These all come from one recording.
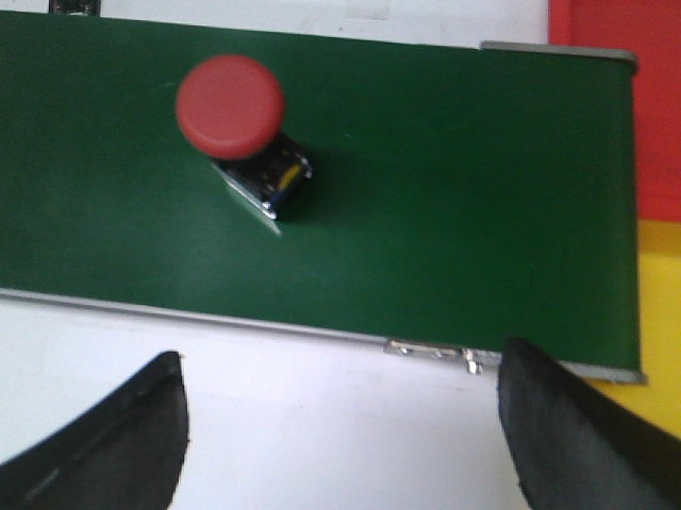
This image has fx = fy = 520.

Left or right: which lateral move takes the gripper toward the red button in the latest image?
Left

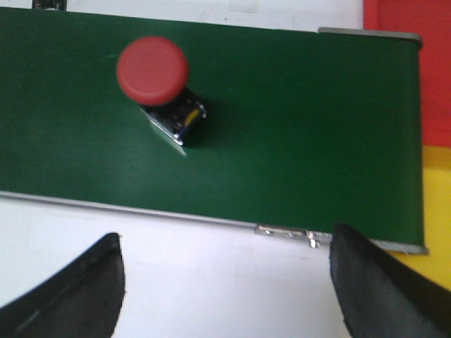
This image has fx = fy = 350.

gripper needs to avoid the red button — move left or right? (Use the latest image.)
Right

